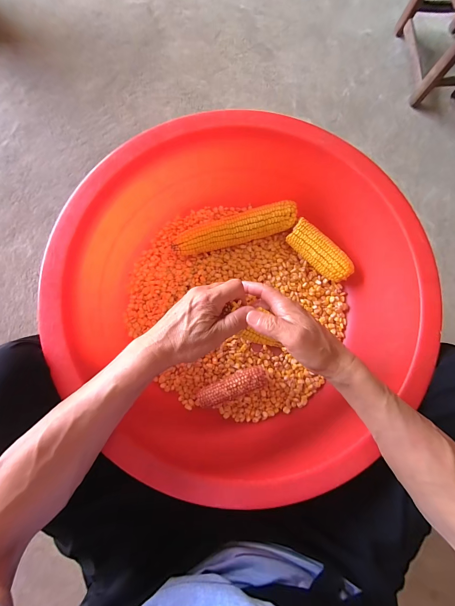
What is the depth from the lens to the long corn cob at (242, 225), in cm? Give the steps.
Edges: (175, 249), (297, 210)
Actual span across the line of sight ≈ 22.7 cm
Apparent span = √((297 − 175)² + (249 − 210)²) = 128 px
Focal length ≈ 250 px
Depth = focal length × actual span ÷ apparent span = 250 × 22.7 ÷ 128 = 44.3 cm
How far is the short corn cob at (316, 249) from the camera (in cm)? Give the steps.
Edges: (293, 228), (349, 277)
Actual span across the line of sight ≈ 13.3 cm
Apparent span = √((349 − 293)² + (277 − 228)²) = 74 px
Depth = focal length × actual span ÷ apparent span = 250 × 13.3 ÷ 74 = 44.9 cm
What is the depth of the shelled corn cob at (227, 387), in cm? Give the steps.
Edges: (196, 405), (265, 371)
Actual span across the line of sight ≈ 12.5 cm
Apparent span = √((265 − 196)² + (405 − 371)²) = 77 px
Depth = focal length × actual span ÷ apparent span = 250 × 12.5 ÷ 77 = 40.6 cm
